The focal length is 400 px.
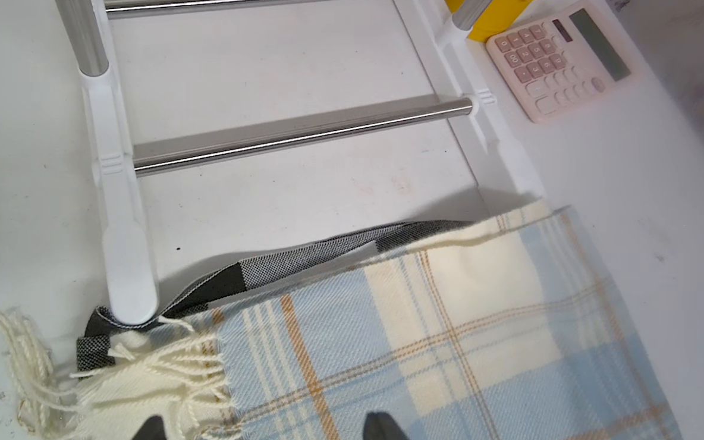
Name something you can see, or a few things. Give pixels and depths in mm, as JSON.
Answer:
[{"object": "scarf", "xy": [448, 379], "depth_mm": 347}, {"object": "pink calculator", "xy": [562, 60], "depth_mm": 537}]

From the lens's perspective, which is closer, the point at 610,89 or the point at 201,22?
the point at 201,22

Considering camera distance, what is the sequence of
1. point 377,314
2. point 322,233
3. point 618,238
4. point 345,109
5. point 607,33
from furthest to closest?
point 607,33 > point 618,238 > point 345,109 > point 322,233 > point 377,314

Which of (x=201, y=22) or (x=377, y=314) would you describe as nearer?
(x=377, y=314)

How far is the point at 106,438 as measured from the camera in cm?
23.5

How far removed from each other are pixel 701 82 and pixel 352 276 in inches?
25.31

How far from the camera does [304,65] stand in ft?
1.41

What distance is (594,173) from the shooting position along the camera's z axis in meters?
0.53

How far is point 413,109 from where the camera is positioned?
424mm

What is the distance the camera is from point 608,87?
54.2 centimetres

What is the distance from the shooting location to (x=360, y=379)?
1.017 feet

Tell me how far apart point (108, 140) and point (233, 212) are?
118mm

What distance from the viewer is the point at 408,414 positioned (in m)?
0.32

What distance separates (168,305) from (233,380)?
0.238ft

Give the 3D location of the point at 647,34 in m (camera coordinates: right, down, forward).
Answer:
(0.445, -0.273, 0.717)

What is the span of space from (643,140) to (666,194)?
68 millimetres

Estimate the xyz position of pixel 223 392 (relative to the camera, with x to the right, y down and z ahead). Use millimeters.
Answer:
(-94, 116, 278)

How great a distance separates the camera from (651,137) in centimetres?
58.1
